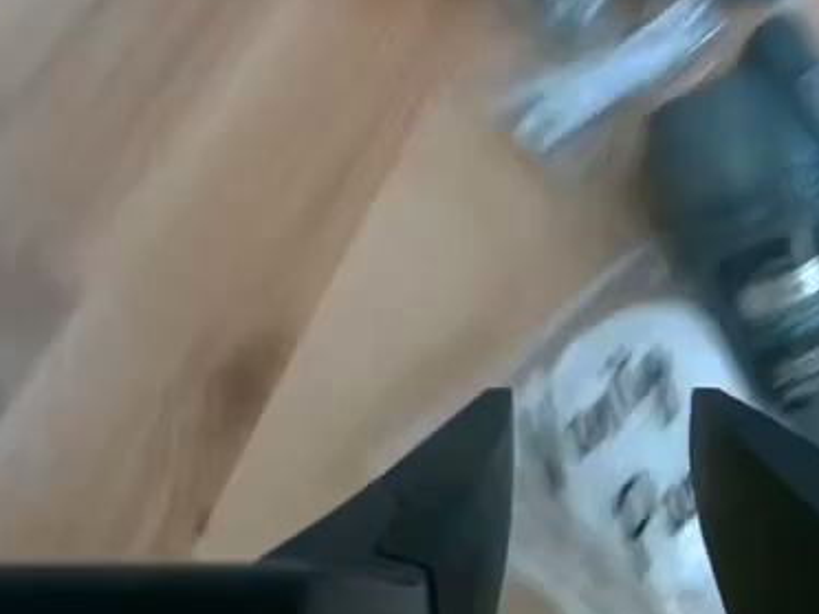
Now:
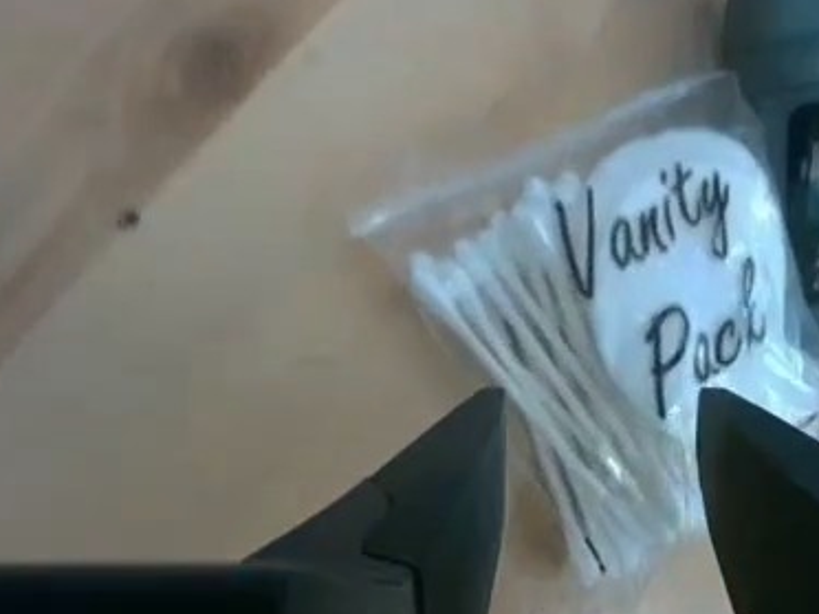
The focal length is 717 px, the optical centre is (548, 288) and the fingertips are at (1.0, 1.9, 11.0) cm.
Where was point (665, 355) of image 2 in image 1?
[637, 518]
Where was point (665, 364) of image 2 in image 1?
[639, 526]
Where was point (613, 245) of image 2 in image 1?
[576, 435]
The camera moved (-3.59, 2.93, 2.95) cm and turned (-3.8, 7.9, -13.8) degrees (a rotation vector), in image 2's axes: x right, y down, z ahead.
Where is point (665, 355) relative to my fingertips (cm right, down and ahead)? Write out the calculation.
In image 1: (637, 518)
Lens distortion: small
Corrected for the turn = (637, 518) rotated by (3.8, -7.9, 13.8) degrees = (487, 469)
Parallax in x = 487 - 665 = -178 px
Pixels from centre = 487 - 548 = -61 px
Depth = (focal length × move right - pixels from centre × move ahead) / parallax = (717 × (-3.59) - (-61) × 2.95) / (-178) = (-2574.03 - (-179.95)) / (-178) = -2394.08 / (-178) = 13.4 cm
Right of the camera = (x - centre x) × depth / focal length = (665 - 548) × 13.4 / 717 = 2.2 cm
Down from the camera = (y - centre y) × depth / focal length = (355 - 288) × 13.4 / 717 = 1.3 cm
Offset = (right, down, depth) - fingertips = (2.2, 1.3, 13.4) - (1.0, 1.9, 11.0) = (1.2, -0.6, 2.4) cm
Between the fingers? no
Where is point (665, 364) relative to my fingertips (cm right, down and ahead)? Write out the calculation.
In image 1: (639, 526)
Lens distortion: small
Corrected for the turn = (639, 526) rotated by (3.8, -7.9, 13.8) degrees = (487, 477)
Parallax in x = 487 - 665 = -178 px
Pixels from centre = 487 - 548 = -61 px
Depth = (focal length × move right - pixels from centre × move ahead) / parallax = (717 × (-3.59) - (-61) × 2.95) / (-178) = (-2574.03 - (-179.95)) / (-178) = -2394.08 / (-178) = 13.4 cm
Right of the camera = (x - centre x) × depth / focal length = (665 - 548) × 13.4 / 717 = 2.2 cm
Down from the camera = (y - centre y) × depth / focal length = (364 - 288) × 13.4 / 717 = 1.4 cm
Offset = (right, down, depth) - fingertips = (2.2, 1.4, 13.4) - (1.0, 1.9, 11.0) = (1.2, -0.5, 2.4) cm
Between the fingers? no
